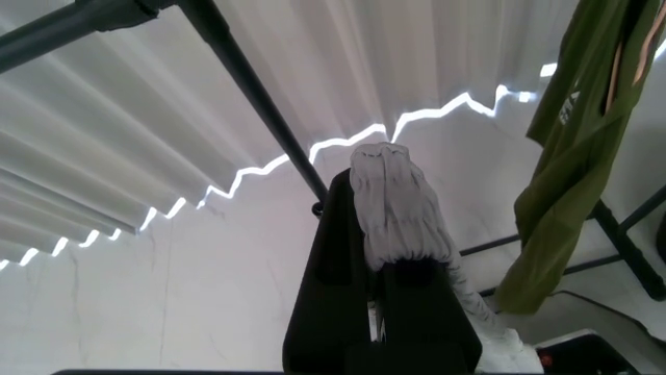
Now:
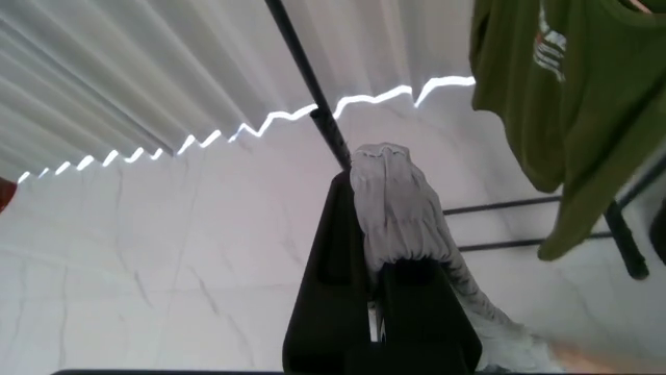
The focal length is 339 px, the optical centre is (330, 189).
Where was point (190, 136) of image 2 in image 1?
[152, 209]
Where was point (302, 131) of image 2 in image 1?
[275, 186]
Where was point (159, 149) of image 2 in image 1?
[118, 229]
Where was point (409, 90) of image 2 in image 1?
[382, 128]
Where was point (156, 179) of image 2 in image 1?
[119, 262]
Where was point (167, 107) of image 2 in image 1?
[121, 184]
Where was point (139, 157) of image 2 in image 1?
[95, 240]
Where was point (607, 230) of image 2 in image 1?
[615, 253]
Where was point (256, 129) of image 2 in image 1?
[226, 190]
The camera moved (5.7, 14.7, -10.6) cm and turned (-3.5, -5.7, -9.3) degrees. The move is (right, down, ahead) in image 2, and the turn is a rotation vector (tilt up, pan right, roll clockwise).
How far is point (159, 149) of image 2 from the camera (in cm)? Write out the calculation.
Same point in image 1: (118, 229)
Lens distortion: small
Without the rotation = (118, 229) rotated by (3.5, 5.7, 9.3) degrees = (161, 176)
Shift in y = 176 - 149 = 27 px
Pixels from centre = 176 - 189 = -13 px
Depth = (focal length * move down - pixels from centre * move ahead) / shift = (339 * 14.7 - (-13) * (-10.6)) / 27 = (4983.3 - 137.8) / 27 = 4845.5 / 27 = 179.5 cm
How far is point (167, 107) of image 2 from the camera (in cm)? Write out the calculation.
Same point in image 1: (121, 184)
Lens distortion: small
Without the rotation = (121, 184) rotated by (3.5, 5.7, 9.3) degrees = (169, 135)
Shift in y = 135 - 107 = 28 px
Pixels from centre = 135 - 189 = -54 px
Depth = (focal length * move down - pixels from centre * move ahead) / shift = (339 * 14.7 - (-54) * (-10.6)) / 28 = (4983.3 - 572.4) / 28 = 4410.9 / 28 = 157.5 cm
